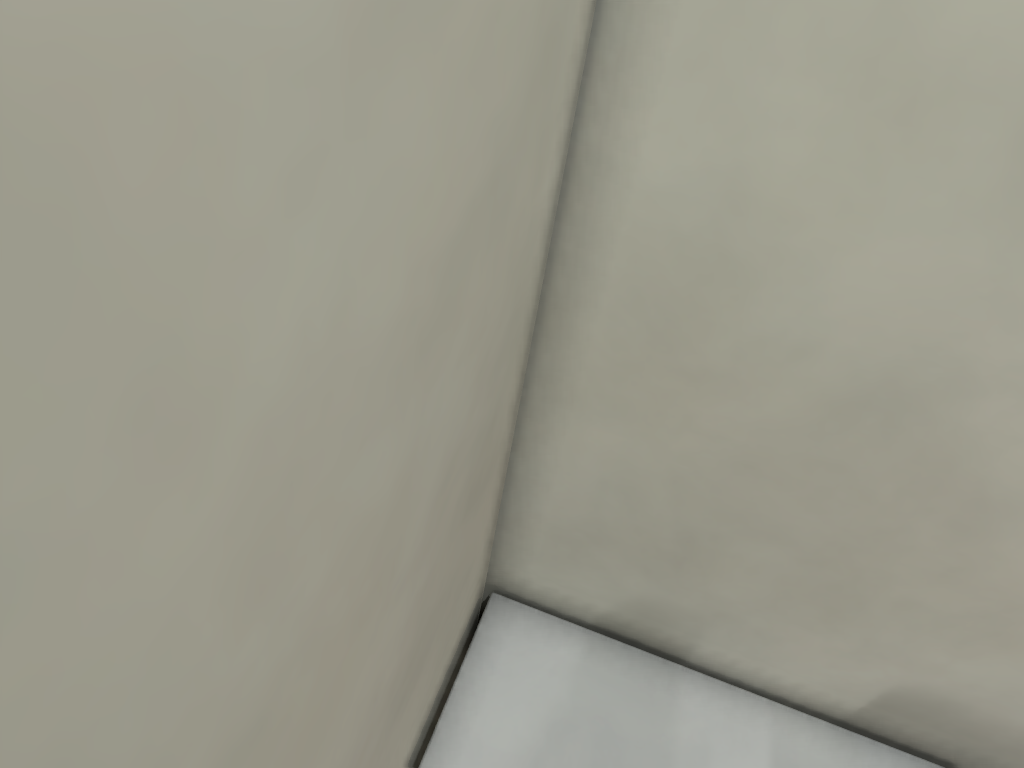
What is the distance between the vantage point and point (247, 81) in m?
0.130

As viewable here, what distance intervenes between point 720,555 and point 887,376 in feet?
0.776

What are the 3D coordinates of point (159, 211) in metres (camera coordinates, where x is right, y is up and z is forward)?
(-0.058, 0.028, 0.119)

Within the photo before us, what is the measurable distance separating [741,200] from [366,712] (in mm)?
364

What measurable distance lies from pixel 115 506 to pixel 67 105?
0.071 meters

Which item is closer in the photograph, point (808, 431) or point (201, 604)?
point (201, 604)

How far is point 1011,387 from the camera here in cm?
44.4

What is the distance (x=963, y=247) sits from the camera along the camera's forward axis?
40.0 cm

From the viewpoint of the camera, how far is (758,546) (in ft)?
2.007

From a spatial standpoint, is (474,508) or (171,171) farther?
(474,508)

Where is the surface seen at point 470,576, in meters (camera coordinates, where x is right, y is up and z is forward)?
(-0.038, -0.174, 0.656)

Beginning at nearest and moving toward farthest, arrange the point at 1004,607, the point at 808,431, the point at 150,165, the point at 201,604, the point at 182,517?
1. the point at 150,165
2. the point at 182,517
3. the point at 201,604
4. the point at 808,431
5. the point at 1004,607

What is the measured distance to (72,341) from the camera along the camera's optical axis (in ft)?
0.361

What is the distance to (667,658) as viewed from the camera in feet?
2.535

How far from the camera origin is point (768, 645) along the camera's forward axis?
697 millimetres

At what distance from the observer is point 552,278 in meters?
0.506

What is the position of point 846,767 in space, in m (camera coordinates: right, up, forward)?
(0.325, -0.373, 0.706)

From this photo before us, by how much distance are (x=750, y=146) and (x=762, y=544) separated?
34.5 cm

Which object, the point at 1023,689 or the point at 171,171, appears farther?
the point at 1023,689

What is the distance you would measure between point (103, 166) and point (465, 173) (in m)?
0.172

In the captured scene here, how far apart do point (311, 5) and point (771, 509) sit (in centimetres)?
53.1

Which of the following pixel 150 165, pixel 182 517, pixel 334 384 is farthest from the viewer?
pixel 334 384

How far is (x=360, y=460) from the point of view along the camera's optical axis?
257 mm
